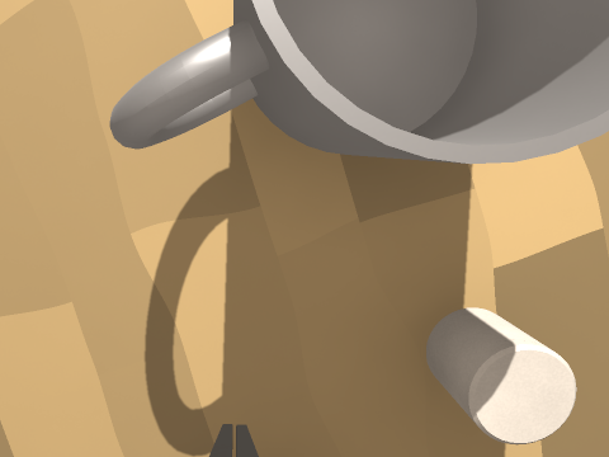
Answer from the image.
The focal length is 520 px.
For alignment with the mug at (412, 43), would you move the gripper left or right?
right
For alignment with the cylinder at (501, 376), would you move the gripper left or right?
right
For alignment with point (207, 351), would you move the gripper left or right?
left
